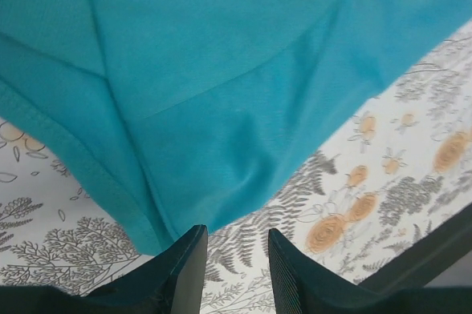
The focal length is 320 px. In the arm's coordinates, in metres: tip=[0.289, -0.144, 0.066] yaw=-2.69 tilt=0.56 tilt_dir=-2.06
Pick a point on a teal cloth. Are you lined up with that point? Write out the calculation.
Teal cloth: pixel (182, 108)
Going straight down, the gripper lands at: (207, 197)
Error right in the picture ~ -0.009 m
Error up in the picture ~ 0.050 m
Picture right, in the arm's axes = (cos(yaw), sin(yaw)) = (cos(-2.69), sin(-2.69)) = (-0.900, -0.436)
Picture up, in the arm's axes = (-sin(yaw), cos(yaw)) = (0.436, -0.900)
Move = error right * picture right + error up * picture up = -0.009 * (-0.900, -0.436) + 0.050 * (0.436, -0.900) = (0.030, -0.041) m
New position = tip + move = (0.289, -0.144) + (0.030, -0.041) = (0.319, -0.185) m
Length of the move = sqrt(0.030**2 + (-0.041)**2) = 0.051 m
Lined up (within 0.02 m)? 0.051 >= 0.02, so no
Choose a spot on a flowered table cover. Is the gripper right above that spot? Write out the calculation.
Flowered table cover: pixel (416, 155)
Going straight down, the gripper lands at: (207, 197)
Error right in the picture ~ 0.199 m
Error up in the picture ~ -0.022 m, ignoring height (the point only appears above the landing spot because of the viewpoint)
Picture right, in the arm's axes = (cos(yaw), sin(yaw)) = (cos(-2.69), sin(-2.69)) = (-0.900, -0.436)
Picture up, in the arm's axes = (-sin(yaw), cos(yaw)) = (0.436, -0.900)
Move = error right * picture right + error up * picture up = 0.199 * (-0.900, -0.436) + (-0.022) * (0.436, -0.900) = (-0.189, -0.067) m
New position = tip + move = (0.289, -0.144) + (-0.189, -0.067) = (0.100, -0.211) m
Length of the move = sqrt((-0.189)**2 + (-0.067)**2) = 0.201 m
Lined up (within 0.02 m)? 0.201 >= 0.02, so no
